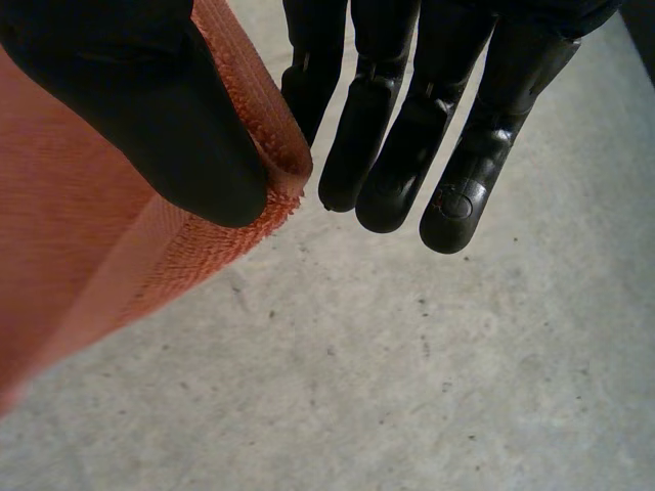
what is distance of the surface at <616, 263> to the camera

~35.6 in

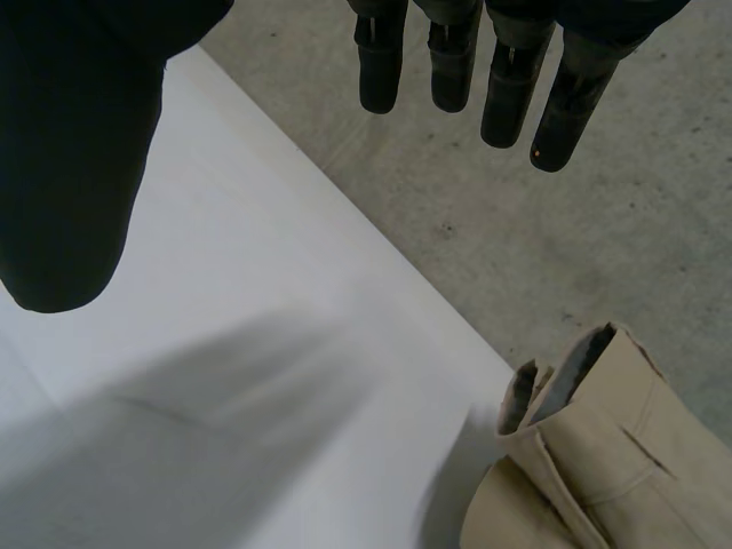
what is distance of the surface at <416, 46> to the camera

~25.2 in

